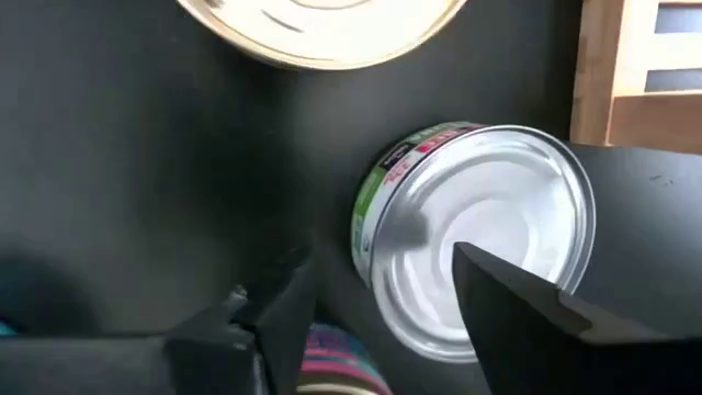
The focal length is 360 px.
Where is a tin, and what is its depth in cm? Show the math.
Position in the image: (476, 184)
Edge pixels: (375, 296), (573, 155)
Size in the image = √((573 − 375)² + (296 − 155)²) = 243 px
True size ≈ 8.0 cm
Distance from the camera = focal length × true size ÷ size in the image = 360 × 8.0 ÷ 243 = 11.9 cm
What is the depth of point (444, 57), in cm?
13.6
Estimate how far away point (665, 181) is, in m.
0.18
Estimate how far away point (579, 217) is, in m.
0.12
